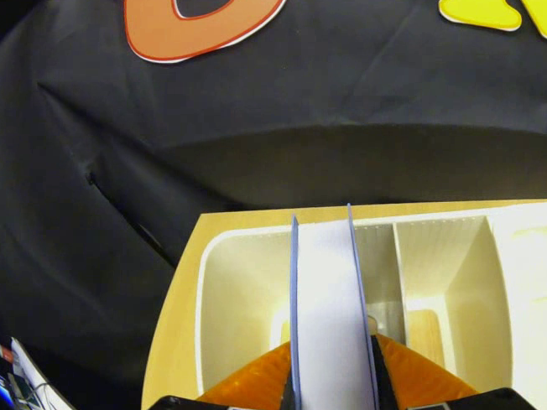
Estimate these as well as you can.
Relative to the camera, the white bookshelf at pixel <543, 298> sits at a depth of 0.12 meters.
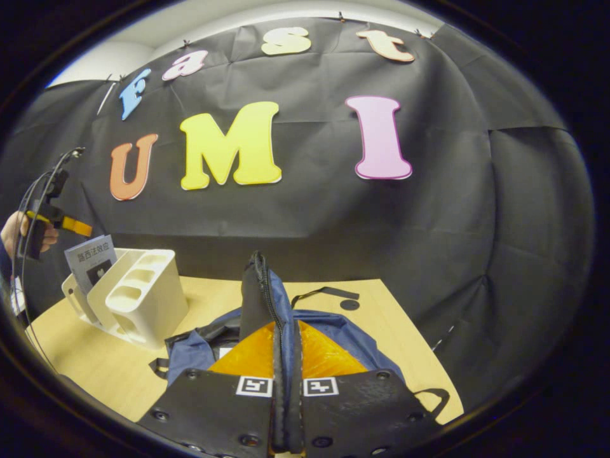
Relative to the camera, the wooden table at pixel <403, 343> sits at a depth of 0.35 meters.
